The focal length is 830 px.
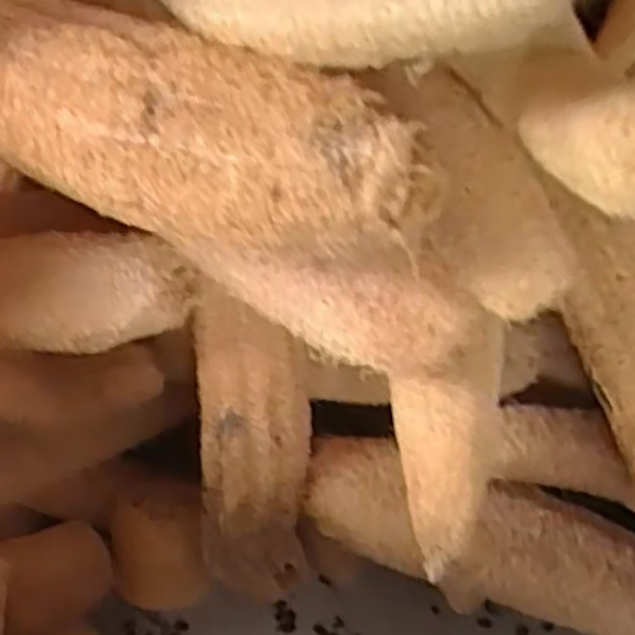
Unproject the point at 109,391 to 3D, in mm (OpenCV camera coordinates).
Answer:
(-149, 53, 583)

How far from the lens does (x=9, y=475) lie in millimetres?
569

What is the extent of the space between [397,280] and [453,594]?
32.3 cm

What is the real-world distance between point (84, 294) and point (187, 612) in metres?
0.351

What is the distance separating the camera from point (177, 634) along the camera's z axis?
69.8 cm

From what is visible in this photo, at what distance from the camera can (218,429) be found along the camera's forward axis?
1.841ft

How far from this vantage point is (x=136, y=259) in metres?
0.498

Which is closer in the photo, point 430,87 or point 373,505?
point 430,87

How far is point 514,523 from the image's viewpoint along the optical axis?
623mm

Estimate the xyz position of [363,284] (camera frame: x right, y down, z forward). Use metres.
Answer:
(0.022, -0.016, 0.449)

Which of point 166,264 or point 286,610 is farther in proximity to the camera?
point 286,610

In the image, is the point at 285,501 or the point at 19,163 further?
the point at 285,501

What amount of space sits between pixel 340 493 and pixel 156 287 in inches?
8.04

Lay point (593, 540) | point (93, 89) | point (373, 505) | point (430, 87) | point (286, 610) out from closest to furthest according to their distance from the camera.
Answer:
point (93, 89)
point (430, 87)
point (373, 505)
point (593, 540)
point (286, 610)

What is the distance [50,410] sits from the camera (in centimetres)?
55.5

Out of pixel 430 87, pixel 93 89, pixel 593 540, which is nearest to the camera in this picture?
pixel 93 89

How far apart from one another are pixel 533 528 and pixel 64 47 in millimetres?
455

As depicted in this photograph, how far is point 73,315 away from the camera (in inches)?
19.36

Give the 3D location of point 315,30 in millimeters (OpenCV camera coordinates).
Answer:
(-3, -115, 361)

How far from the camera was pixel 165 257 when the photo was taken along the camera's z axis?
0.502m

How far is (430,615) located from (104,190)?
510 millimetres

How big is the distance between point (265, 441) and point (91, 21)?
0.914 feet

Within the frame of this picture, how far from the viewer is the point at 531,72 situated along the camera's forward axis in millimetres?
431
